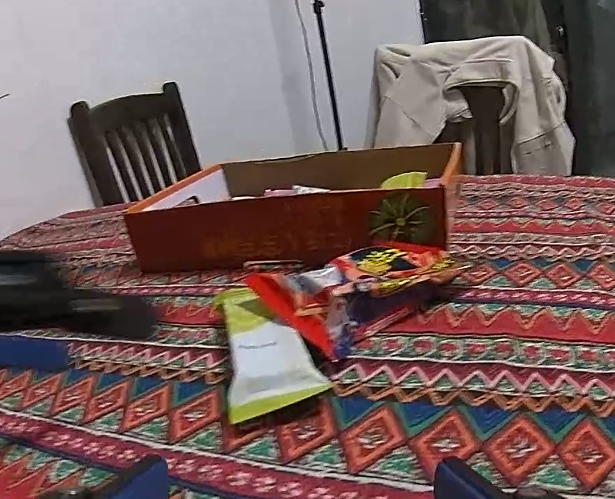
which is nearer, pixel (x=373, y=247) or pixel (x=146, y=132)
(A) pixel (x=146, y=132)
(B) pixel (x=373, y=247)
(B)
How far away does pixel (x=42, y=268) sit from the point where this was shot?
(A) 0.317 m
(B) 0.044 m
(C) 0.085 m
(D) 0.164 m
(D)
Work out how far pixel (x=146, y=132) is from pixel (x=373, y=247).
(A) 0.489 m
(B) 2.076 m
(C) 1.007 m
(C)
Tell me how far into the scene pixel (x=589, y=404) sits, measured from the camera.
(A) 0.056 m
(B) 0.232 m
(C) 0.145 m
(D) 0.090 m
(B)
